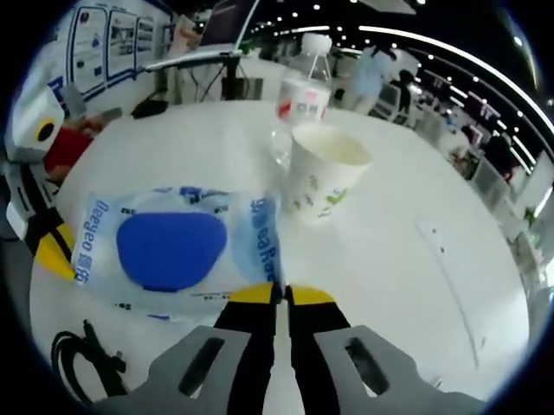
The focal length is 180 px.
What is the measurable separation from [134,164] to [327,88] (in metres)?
0.278

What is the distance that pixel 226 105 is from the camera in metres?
0.400

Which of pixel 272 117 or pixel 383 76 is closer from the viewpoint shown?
pixel 272 117

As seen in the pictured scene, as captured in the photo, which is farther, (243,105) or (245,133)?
(243,105)

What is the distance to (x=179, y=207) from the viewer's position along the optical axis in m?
0.160

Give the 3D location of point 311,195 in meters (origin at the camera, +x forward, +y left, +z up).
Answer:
(0.155, -0.026, 0.007)

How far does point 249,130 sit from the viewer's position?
0.309 metres

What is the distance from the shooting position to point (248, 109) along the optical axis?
0.392 m

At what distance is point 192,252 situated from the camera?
0.431 ft

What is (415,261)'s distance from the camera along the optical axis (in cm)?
16.6

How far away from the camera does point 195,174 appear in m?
0.206

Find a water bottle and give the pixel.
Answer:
(299, 99)

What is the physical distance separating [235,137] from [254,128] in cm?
5.5

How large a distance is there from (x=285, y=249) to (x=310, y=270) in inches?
1.13

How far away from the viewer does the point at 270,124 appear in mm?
341

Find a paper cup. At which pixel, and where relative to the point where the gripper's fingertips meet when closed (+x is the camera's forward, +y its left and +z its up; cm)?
[322, 177], offset (1.0, -2.1, 7.6)

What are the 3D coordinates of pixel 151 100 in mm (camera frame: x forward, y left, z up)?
(330, 335, 268)

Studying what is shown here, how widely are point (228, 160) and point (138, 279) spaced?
182 millimetres

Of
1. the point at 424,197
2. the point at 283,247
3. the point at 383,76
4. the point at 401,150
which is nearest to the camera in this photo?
the point at 283,247
